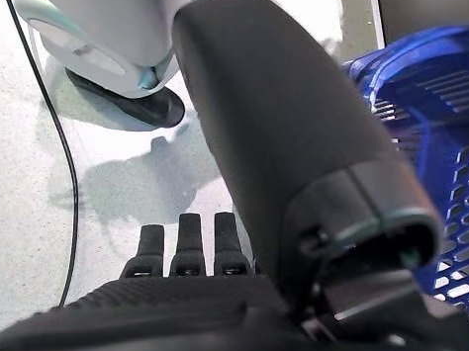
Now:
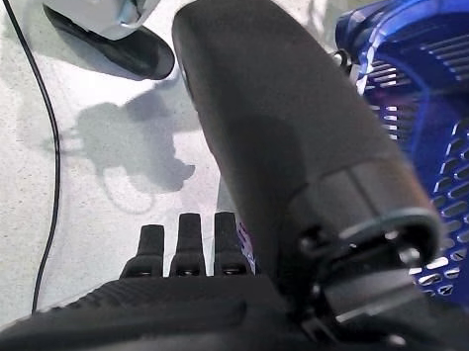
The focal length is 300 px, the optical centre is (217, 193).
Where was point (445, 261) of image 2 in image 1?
[468, 288]
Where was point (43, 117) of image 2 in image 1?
[63, 167]
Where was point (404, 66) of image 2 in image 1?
[401, 102]
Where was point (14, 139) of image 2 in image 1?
[35, 190]
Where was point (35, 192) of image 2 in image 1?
[53, 239]
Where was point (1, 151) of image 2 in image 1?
[22, 202]
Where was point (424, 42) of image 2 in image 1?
[420, 80]
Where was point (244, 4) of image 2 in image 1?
on the gripper
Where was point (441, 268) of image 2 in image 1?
[465, 295]
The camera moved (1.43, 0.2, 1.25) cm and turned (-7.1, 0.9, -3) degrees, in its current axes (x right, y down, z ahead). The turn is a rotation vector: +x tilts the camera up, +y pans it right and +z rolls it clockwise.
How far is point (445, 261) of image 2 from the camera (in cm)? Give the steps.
Match in image 1: (468, 288)
Lens distortion: small
With the camera's turn undone = (468, 288) rotated by (7.1, -0.9, 3) degrees = (448, 260)
Shift in x = 448 - 445 = 3 px, too small to triangulate
Depth ≈ 42.3 cm
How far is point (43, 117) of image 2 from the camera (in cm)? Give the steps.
Match in image 1: (63, 167)
Lens distortion: small
With the camera's turn undone = (63, 167) rotated by (7.1, -0.9, 3) degrees = (56, 120)
Shift in x = 56 - 43 = 13 px
Pixels from centre = 56 - 217 = -161 px
Depth = (focal length × move right - pixels from centre × move ahead) / shift = (300 × 1.43 - (-161) × 1.25) / 13 = (429 - (-201.25)) / 13 = 630.25 / 13 = 48.5 cm
